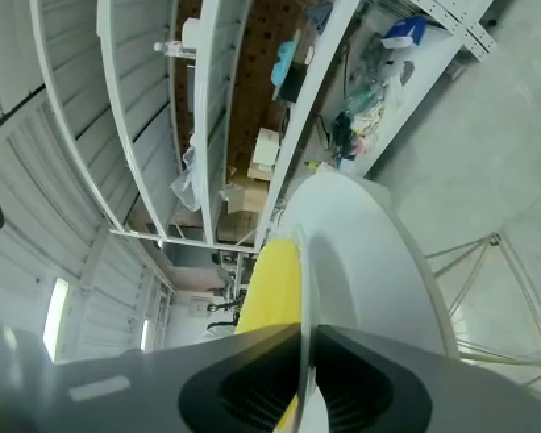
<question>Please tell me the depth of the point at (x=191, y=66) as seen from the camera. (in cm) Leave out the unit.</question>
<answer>66.9</answer>
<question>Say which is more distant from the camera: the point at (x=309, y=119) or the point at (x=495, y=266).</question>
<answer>point at (x=309, y=119)</answer>
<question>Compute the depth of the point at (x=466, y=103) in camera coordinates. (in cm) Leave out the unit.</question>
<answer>49.7</answer>
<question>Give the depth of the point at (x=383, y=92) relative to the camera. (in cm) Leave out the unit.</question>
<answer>77.1</answer>
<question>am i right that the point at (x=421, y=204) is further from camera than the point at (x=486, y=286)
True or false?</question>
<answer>true</answer>
